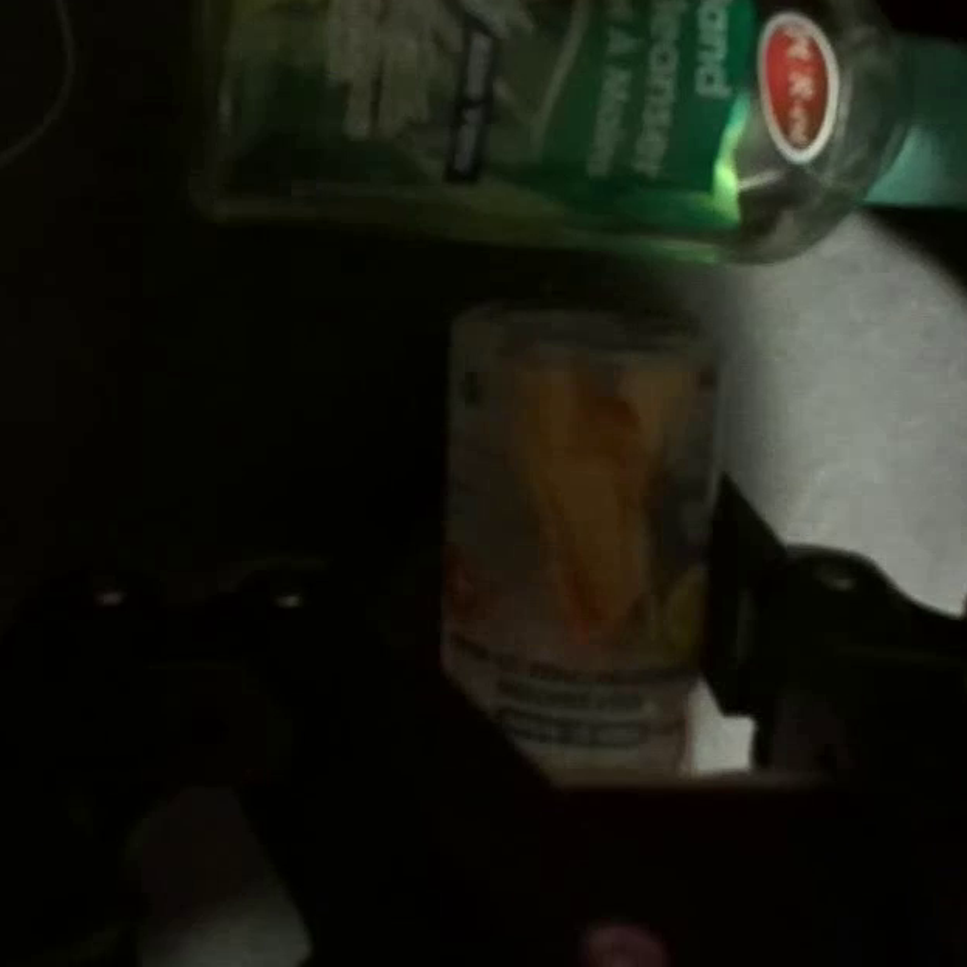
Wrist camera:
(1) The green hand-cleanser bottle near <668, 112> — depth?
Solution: 0.133 metres
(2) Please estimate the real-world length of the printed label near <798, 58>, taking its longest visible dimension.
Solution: 0.018 metres
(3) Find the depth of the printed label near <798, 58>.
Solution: 0.137 metres
